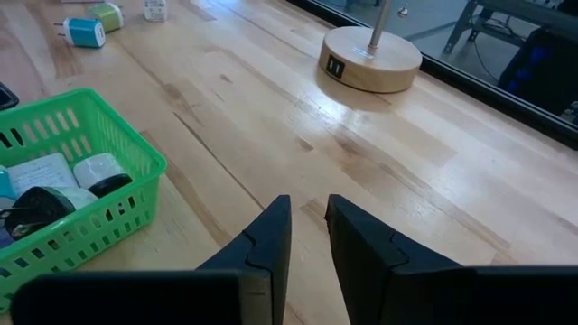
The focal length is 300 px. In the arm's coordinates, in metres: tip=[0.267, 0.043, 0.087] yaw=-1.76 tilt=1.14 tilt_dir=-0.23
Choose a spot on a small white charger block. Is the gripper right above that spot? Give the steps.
Small white charger block: at (45, 171)
Going straight down, the gripper lands at: (292, 308)
Error right in the image ≈ -0.171 m
Error up in the image ≈ 0.071 m
Image right, in the arm's axes = (cos(yaw), sin(yaw)) = (cos(-1.76), sin(-1.76)) = (-0.188, -0.982)
Image up, in the arm's axes = (-sin(yaw), cos(yaw)) = (0.982, -0.188)
Move = error right · image right + error up · image up = -0.171 · (-0.188, -0.982) + 0.071 · (0.982, -0.188) = (0.102, 0.155) m
New position = tip + move = (0.267, 0.043) + (0.102, 0.155) = (0.369, 0.198) m
Distance to move = √(0.102² + 0.155²) = 0.186 m
Lined up (within 0.02 m)? 0.186 ≥ 0.02, so no
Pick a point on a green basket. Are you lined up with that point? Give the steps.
Green basket: at (69, 125)
Going straight down, the gripper lands at: (292, 308)
Error right in the image ≈ -0.173 m
Error up in the image ≈ 0.112 m
Image right, in the arm's axes = (cos(yaw), sin(yaw)) = (cos(-1.76), sin(-1.76)) = (-0.188, -0.982)
Image up, in the arm's axes = (-sin(yaw), cos(yaw)) = (0.982, -0.188)
Move = error right · image right + error up · image up = -0.173 · (-0.188, -0.982) + 0.112 · (0.982, -0.188) = (0.143, 0.149) m
New position = tip + move = (0.267, 0.043) + (0.143, 0.149) = (0.410, 0.192) m
Distance to move = √(0.143² + 0.149²) = 0.207 m
Lined up (within 0.02 m)? 0.207 ≥ 0.02, so no
